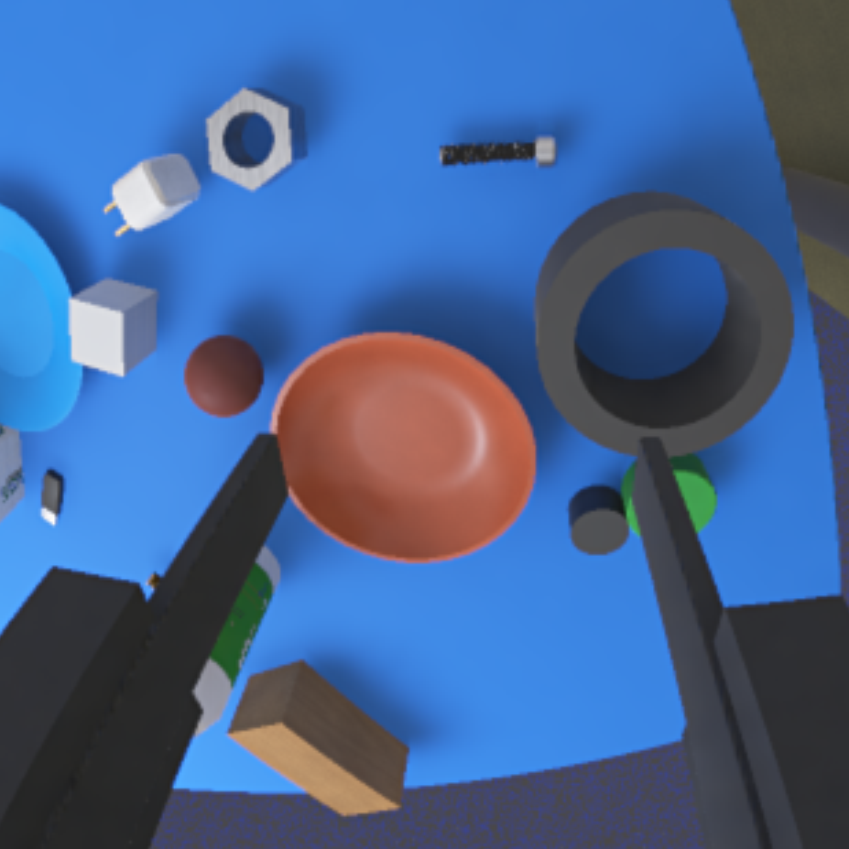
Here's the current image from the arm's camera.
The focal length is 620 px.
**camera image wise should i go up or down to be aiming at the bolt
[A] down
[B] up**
B

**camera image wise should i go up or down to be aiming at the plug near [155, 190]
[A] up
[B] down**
A

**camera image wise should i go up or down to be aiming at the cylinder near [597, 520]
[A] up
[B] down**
B

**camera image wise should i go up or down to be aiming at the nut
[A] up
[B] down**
A

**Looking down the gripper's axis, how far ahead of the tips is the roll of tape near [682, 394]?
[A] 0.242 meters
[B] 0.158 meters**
B

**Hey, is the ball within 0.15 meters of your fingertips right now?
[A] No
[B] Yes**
A

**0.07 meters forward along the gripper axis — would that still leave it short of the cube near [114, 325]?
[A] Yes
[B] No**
A

